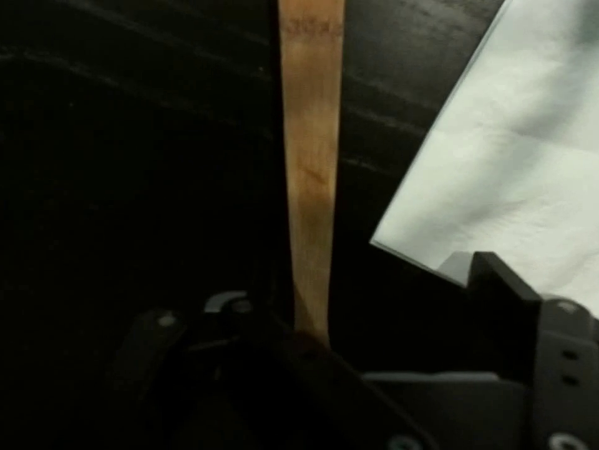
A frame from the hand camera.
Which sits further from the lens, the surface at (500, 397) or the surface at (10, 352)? the surface at (10, 352)
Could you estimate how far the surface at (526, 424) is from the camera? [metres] 0.081 m
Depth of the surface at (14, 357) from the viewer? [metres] 0.178 m
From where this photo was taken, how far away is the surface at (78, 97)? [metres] 0.152 m
